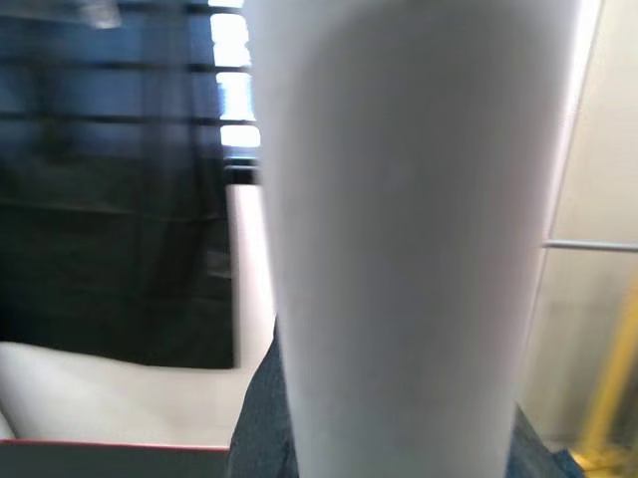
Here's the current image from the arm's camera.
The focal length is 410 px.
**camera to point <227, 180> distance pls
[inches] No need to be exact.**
35 in

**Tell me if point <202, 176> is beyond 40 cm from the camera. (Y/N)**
Y

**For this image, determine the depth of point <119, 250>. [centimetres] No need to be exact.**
88 cm

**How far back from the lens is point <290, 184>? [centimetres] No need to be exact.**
5 cm

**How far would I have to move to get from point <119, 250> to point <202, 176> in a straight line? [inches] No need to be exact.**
10 in

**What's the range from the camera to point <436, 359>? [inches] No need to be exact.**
2 in

